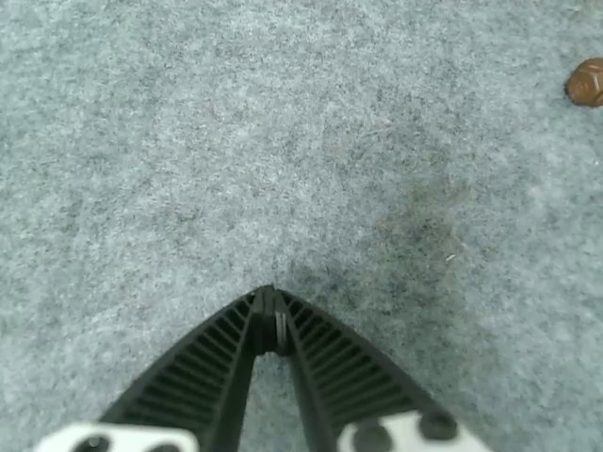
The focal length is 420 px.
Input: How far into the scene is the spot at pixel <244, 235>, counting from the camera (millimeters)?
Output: The spot at pixel <244, 235> appears at a camera distance of 160 mm.
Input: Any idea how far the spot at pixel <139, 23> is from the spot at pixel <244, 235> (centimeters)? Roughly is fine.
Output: Taking depth into account, the spot at pixel <139, 23> and the spot at pixel <244, 235> are 11 cm apart.
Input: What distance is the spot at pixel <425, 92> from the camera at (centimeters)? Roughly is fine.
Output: The spot at pixel <425, 92> sits 18 cm from the camera.
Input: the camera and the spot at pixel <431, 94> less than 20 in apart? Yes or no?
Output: Yes
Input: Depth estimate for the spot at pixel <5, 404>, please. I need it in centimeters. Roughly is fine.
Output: In this image, the depth of the spot at pixel <5, 404> is roughly 14 cm.
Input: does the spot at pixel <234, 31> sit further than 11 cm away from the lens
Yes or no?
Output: Yes
